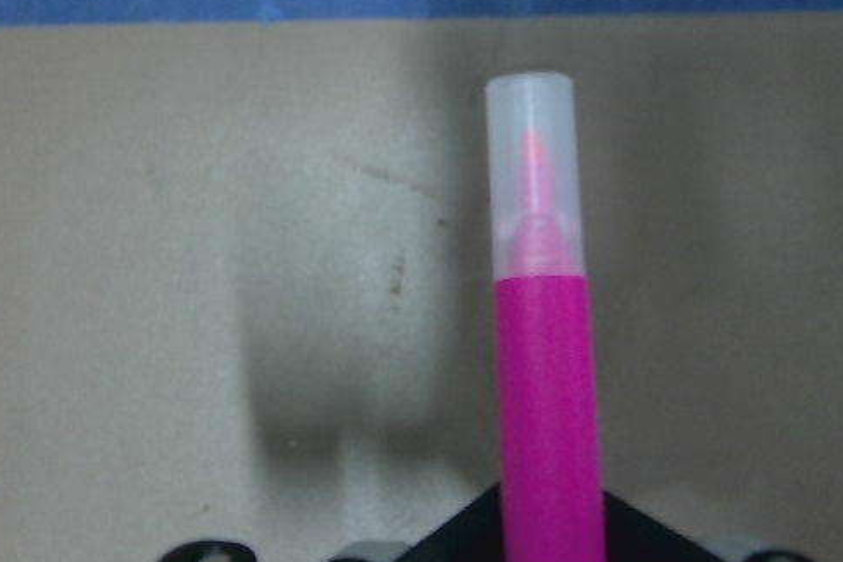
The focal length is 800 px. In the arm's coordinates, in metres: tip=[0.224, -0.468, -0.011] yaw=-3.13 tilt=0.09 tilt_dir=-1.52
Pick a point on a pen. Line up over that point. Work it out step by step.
Pen: at (554, 537)
Where the gripper would land: (539, 498)
Error right in the image ≈ -0.001 m
Error up in the image ≈ 0.012 m, after correcting for the viewing angle (in raw pixels, the point is below the landing spot)
Image right, in the arm's axes = (cos(yaw), sin(yaw)) = (cos(-3.13), sin(-3.13)) = (-1.000, -0.012)
Image up, in the arm's axes = (-sin(yaw), cos(yaw)) = (0.012, -1.000)
Move = error right * image right + error up * image up = -0.001 * (-1.000, -0.012) + 0.012 * (0.012, -1.000) = (0.001, -0.012) m
New position = tip + move = (0.224, -0.468) + (0.001, -0.012) = (0.225, -0.480) m
Length of the move = sqrt(0.001^2 + (-0.012)^2) = 0.012 m
Lined up before the move (within 0.02 m)? 0.012 < 0.02, so yes
